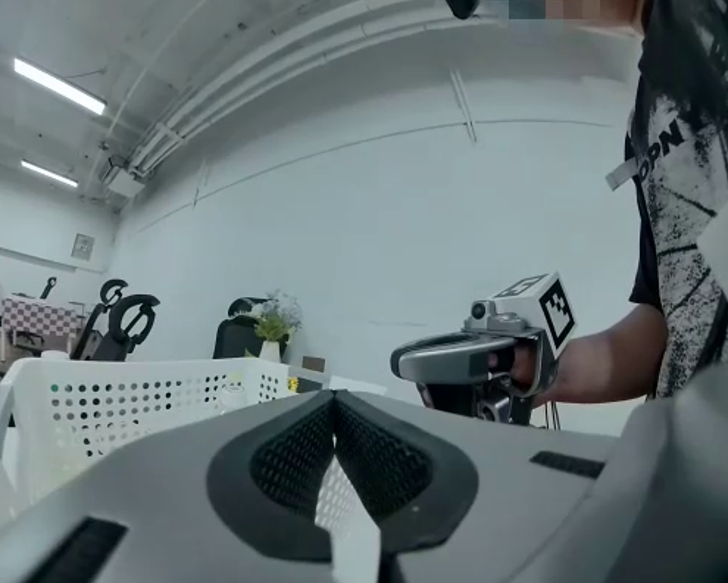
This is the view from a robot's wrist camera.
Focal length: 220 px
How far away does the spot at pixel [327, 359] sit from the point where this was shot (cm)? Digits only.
112.9
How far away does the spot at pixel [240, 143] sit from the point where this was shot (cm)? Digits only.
170.4
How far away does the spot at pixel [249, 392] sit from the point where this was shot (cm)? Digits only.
34.8
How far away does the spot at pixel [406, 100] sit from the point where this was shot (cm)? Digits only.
117.0
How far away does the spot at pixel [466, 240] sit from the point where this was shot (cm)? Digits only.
98.5
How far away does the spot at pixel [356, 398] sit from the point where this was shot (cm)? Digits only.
10.2
